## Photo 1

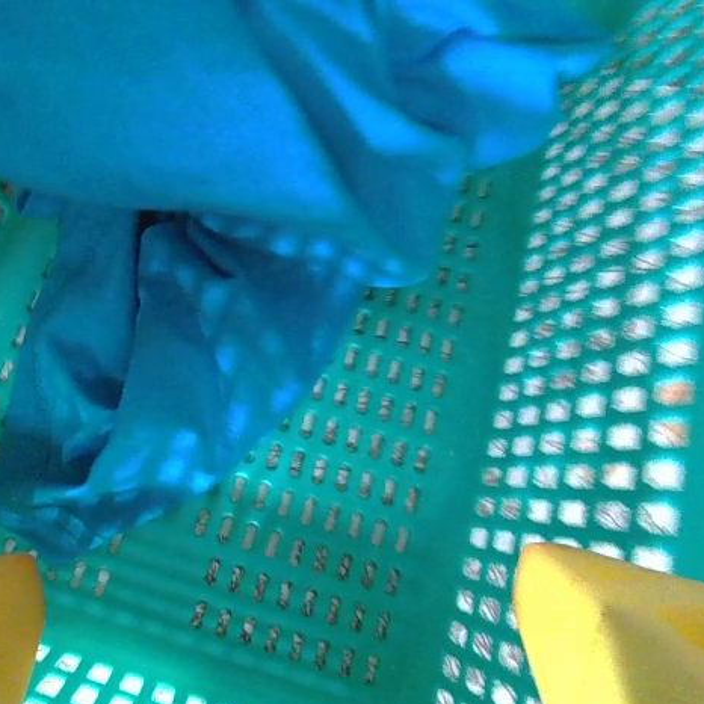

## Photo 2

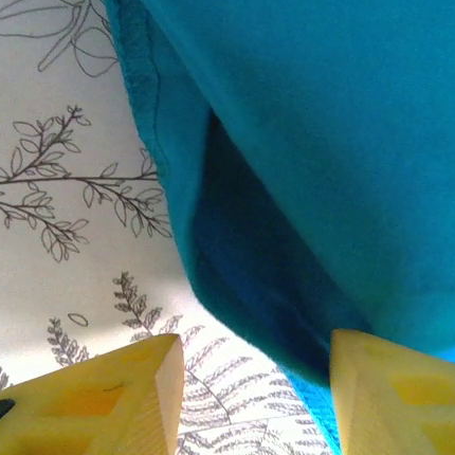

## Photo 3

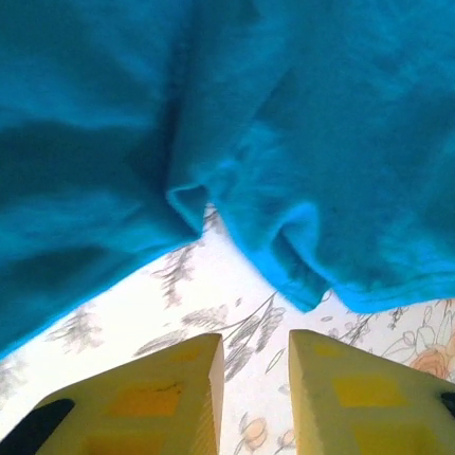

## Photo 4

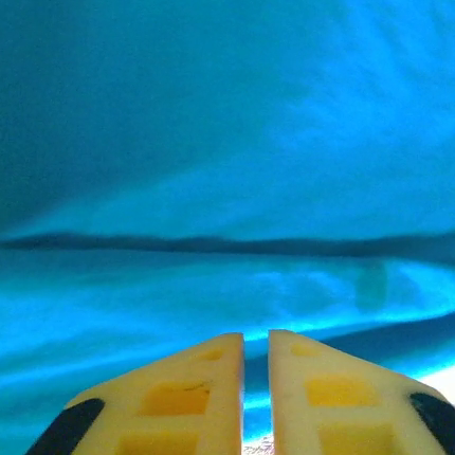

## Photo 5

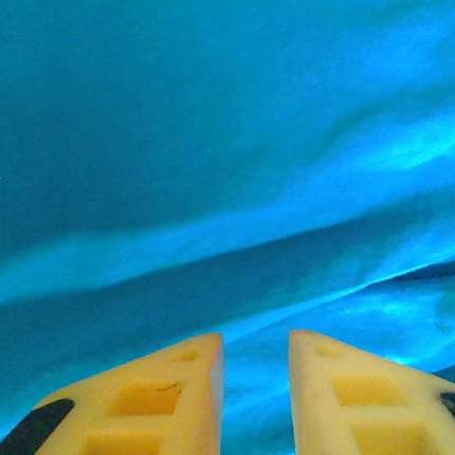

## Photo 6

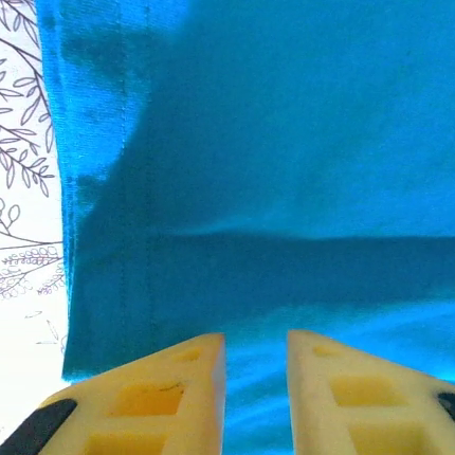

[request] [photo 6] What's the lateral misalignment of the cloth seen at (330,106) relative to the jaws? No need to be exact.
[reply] right by 22 millimetres
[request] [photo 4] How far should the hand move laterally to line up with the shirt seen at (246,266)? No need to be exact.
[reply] left by 3 millimetres
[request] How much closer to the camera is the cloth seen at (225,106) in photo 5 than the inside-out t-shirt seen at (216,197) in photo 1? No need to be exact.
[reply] 37 millimetres
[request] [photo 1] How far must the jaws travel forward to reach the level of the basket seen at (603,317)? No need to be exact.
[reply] 97 millimetres
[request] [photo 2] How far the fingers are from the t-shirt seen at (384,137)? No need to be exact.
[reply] 58 millimetres
